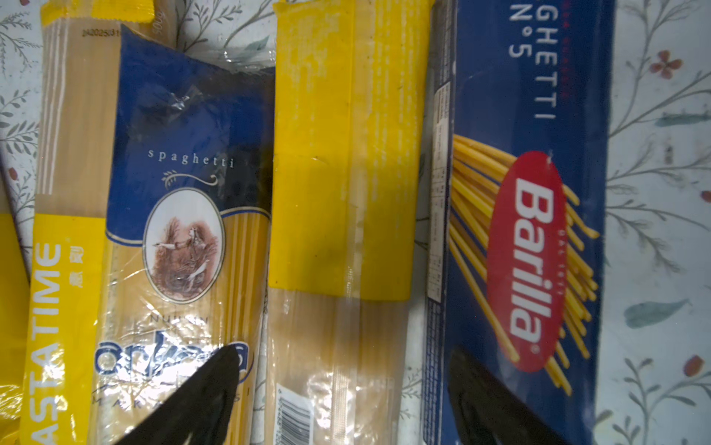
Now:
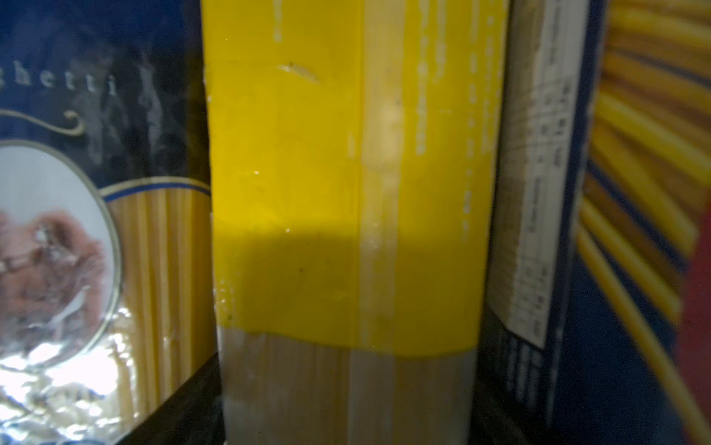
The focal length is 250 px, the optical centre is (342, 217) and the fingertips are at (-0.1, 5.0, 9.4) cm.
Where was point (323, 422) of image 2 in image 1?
[323, 337]
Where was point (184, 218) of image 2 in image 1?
[255, 228]
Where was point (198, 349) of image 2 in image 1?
[253, 304]
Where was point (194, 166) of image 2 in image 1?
[262, 201]
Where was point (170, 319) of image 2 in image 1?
[242, 284]
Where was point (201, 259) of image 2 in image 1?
[260, 252]
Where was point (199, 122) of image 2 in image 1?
[266, 179]
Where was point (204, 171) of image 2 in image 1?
[267, 204]
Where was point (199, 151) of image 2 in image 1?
[266, 194]
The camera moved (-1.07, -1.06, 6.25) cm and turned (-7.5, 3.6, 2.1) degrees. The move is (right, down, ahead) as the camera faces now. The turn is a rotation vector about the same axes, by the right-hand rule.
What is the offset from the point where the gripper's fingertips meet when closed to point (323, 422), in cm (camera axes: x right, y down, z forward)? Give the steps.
Match in image 1: (323, 337)
Lens distortion: small
Without the rotation = (323, 337) rotated by (7.5, -3.6, -2.1) degrees = (312, 300)
Parallax in y = 300 − 422 = -122 px
Pixels from centre = 300 − 217 = 83 px
Depth = (focal length × move down − pixels from centre × move ahead) ÷ parallax = (250 × (-1.06) − 83 × 6.25) ÷ (-122) = (-265 − 518.75) ÷ (-122) = -783.75 ÷ (-122) = 6.4 cm
Right of the camera ≈ -0.5 cm
Down from the camera ≈ 5.0 cm
Offset = (right, down, depth) − fingertips = (-0.5, 5.0, 6.4) − (-0.1, 5.0, 9.4) = (-0.4, 0.0, -3.0) cm
Is that point where the fingertips would close? maybe
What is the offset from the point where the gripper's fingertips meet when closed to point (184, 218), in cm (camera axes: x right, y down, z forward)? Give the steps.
Match in image 1: (255, 228)
Lens distortion: small
Without the rotation = (255, 228) rotated by (7.5, -3.6, -2.1) degrees = (237, 199)
Parallax in x = 237 − 184 = 53 px
Pixels from centre = 237 − 342 = -105 px
Depth = (focal length × move right − pixels from centre × move ahead) ÷ parallax = (250 × (-1.07) − (-105) × 6.25) ÷ 53 = (-267.5 − (-656.25)) ÷ 53 = 388.75 ÷ 53 = 7.3 cm
Right of the camera = (x − centre x) × depth ÷ focal length = (184 − 342) × 7.3 ÷ 250 = -4.6 cm
Down from the camera = (y − centre y) × depth ÷ focal length = (218 − 217) × 7.3 ÷ 250 = 0.0 cm
Offset = (right, down, depth) − fingertips = (-4.6, 0.0, 7.3) − (-0.1, 5.0, 9.4) = (-4.5, -5.0, -2.1) cm
Is that point where the fingertips would close? no
